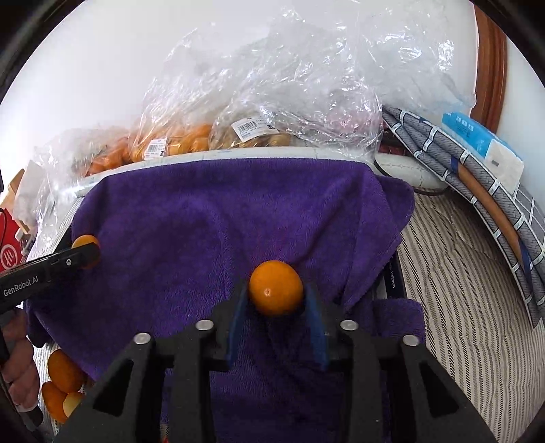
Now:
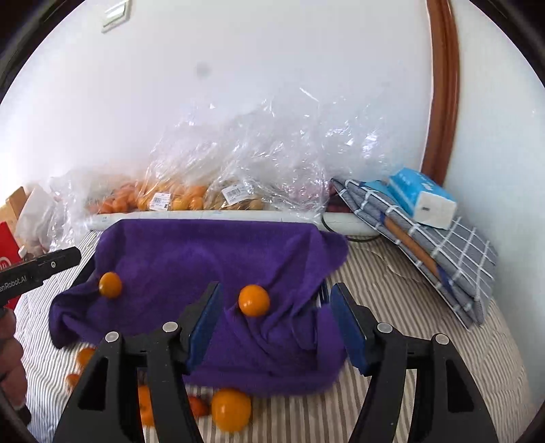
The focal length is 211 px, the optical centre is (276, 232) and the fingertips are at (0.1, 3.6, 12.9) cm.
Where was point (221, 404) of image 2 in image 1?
out of view
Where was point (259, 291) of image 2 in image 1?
[285, 271]
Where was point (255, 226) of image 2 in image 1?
[277, 166]
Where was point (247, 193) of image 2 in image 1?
[266, 124]
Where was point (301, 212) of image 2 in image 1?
[344, 148]
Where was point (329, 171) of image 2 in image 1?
[379, 94]
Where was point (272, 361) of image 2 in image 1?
[306, 396]
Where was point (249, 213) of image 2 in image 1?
[269, 150]
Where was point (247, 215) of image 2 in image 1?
[267, 152]
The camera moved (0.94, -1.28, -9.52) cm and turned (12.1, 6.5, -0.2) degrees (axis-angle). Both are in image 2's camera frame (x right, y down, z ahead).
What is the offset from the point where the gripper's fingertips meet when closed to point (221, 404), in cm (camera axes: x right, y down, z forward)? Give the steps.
Match in image 1: out of view, so can't triangulate
Estimated depth: about 11.6 cm
Right of the camera: about -4.1 cm
Down from the camera: about 13.1 cm
From the fingertips = (right, down, depth) - fingertips = (-4.1, 13.1, 11.6) - (0.1, 3.6, 12.9) = (-4.2, 9.5, -1.3) cm
Would the fingertips close on that exact spot? no
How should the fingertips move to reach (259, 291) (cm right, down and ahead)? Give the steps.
Match in image 1: (285, 271)
Lens distortion: small
Corrected for the turn = (285, 271) rotated by (-12.1, -6.5, 0.2) degrees = (261, 320)
Disparity in y = 320 - 291 = 29 px
Pixels from centre = 320 - 232 = 88 px
Depth = (focal length * move down - pixels from centre * move ahead) / disparity = (211 * (-1.28) - 88 * (-9.52)) / 29 = (-270.08 - (-837.76)) / 29 = 567.68 / 29 = 19.6 cm
Right of the camera: about -1.6 cm
Down from the camera: about 5.7 cm
From the fingertips = (right, down, depth) - fingertips = (-1.6, 5.7, 19.6) - (0.1, 3.6, 12.9) = (-1.7, 2.1, 6.7) cm
Would the fingertips close on that exact spot? no
